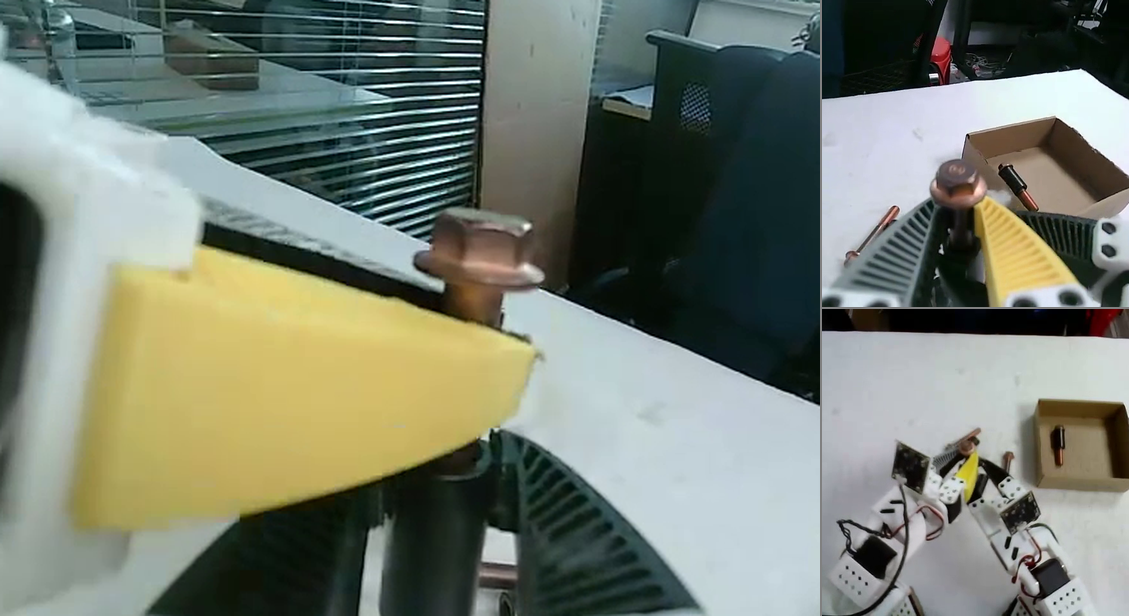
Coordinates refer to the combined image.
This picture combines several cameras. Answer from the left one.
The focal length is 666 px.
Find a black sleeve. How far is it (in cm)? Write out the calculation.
Position in the image: (433, 564)
Opposite edges: (386, 545), (481, 554)
Size in pixels = √((481 − 386)² + (554 − 545)²) = 95 px
True size ≈ 1.7 cm
Depth = focal length × true size ÷ size in pixels = 666 × 1.7 ÷ 95 = 11.9 cm
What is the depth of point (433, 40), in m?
1.210
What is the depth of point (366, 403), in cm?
7.5
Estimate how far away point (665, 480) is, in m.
0.351
